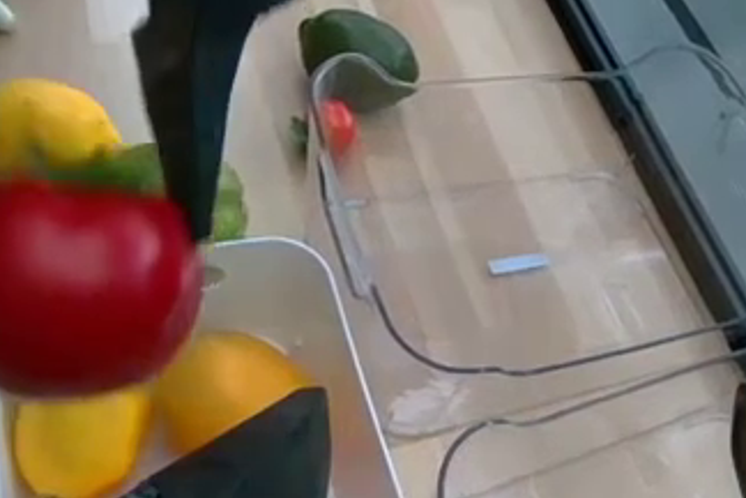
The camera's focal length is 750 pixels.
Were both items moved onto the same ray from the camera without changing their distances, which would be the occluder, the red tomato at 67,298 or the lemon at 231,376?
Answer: the red tomato
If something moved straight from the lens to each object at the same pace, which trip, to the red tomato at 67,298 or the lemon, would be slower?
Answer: the lemon
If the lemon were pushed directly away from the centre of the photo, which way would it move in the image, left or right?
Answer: left
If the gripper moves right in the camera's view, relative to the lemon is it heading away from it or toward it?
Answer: away from it
